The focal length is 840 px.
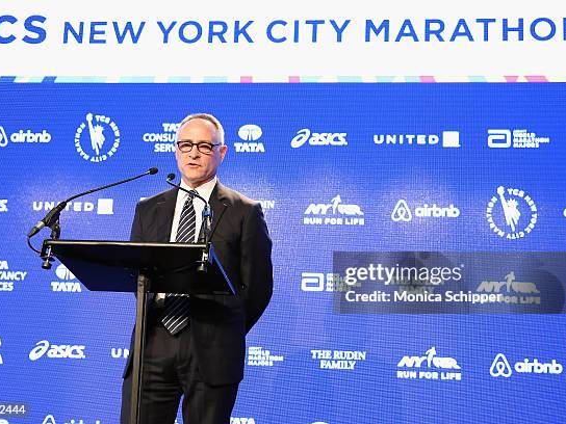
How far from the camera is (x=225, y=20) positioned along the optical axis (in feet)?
18.3

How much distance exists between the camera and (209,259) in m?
2.59

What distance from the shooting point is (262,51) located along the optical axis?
549 cm

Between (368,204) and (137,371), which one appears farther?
(368,204)

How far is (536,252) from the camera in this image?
5.06 meters

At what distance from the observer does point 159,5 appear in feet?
18.5

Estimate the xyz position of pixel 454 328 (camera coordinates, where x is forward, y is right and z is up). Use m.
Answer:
(4.99, 1.02, -0.70)

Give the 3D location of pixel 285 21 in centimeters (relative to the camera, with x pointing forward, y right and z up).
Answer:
(552, 2, 126)

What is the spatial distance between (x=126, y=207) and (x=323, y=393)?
5.66 ft

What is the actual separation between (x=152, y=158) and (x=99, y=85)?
62cm

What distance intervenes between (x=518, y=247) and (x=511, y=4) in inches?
62.6

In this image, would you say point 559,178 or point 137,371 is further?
point 559,178

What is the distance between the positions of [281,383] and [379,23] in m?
2.40

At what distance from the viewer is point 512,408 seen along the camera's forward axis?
15.9ft

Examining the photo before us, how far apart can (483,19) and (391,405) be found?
8.27 ft

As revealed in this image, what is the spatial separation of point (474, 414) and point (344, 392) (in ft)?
2.50

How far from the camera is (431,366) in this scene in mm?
4949

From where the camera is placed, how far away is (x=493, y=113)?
5254 mm

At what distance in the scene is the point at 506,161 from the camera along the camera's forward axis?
5192 mm

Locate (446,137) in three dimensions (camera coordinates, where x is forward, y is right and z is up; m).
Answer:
(5.26, 1.03, 0.47)

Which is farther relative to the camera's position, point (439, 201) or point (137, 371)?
point (439, 201)
